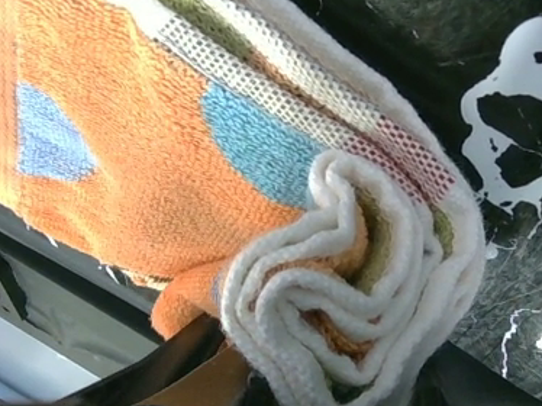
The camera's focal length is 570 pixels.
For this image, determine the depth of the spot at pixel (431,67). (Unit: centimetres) 10.3 cm
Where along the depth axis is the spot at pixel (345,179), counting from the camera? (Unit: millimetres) 100 mm
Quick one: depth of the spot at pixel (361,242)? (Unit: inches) 3.9 in
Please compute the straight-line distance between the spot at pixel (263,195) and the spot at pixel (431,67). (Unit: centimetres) 4.5 cm
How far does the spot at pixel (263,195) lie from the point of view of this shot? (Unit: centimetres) 12.5 cm
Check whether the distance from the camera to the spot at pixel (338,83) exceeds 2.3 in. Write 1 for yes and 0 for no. 1
